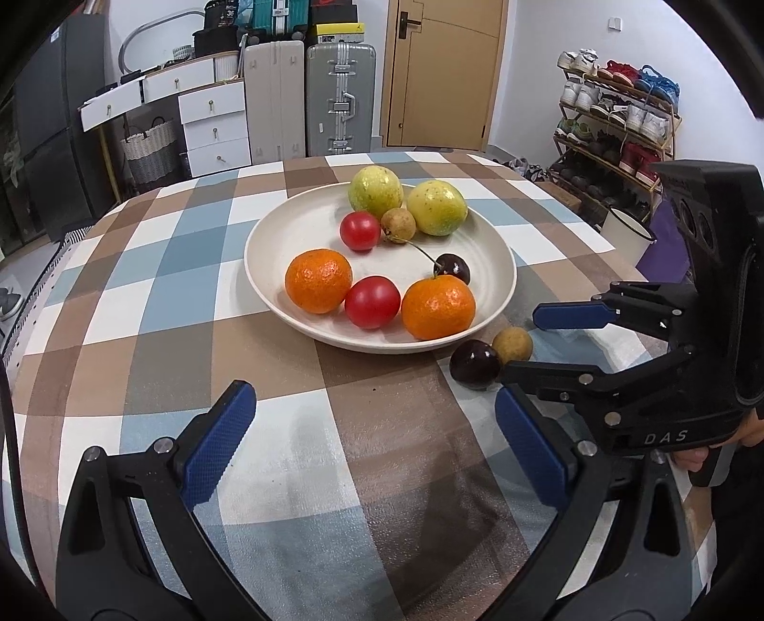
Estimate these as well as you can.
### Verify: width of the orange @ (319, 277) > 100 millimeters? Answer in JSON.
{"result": false}

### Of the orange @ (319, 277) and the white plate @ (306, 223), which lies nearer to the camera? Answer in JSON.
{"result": "orange"}

